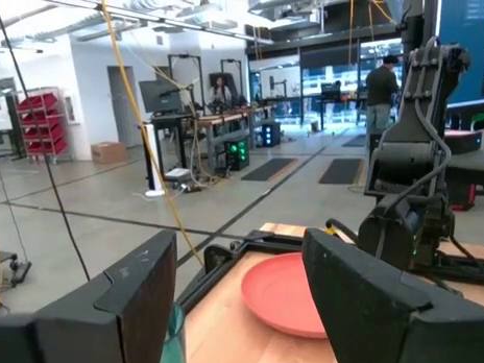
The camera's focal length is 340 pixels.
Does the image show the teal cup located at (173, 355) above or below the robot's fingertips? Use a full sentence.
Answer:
The teal cup located at (173, 355) appears below the robot's fingertips in the image.
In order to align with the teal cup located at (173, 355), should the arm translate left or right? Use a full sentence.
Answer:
For alignment with the teal cup located at (173, 355), the direction of travel is left.
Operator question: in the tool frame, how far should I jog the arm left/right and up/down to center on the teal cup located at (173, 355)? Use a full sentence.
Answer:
To center the teal cup located at (173, 355) on the tool axis, the gripper moves 4.6 centimeters to the left and 20.7 centimeters down.
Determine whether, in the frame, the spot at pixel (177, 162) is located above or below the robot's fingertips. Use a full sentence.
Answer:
In the frame, the spot at pixel (177, 162) is above the robot's fingertips.
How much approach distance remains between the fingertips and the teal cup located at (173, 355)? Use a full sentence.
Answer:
The forward offset of the teal cup located at (173, 355) from the gripper's fingertips along the tool axis is 15.7 centimeters.
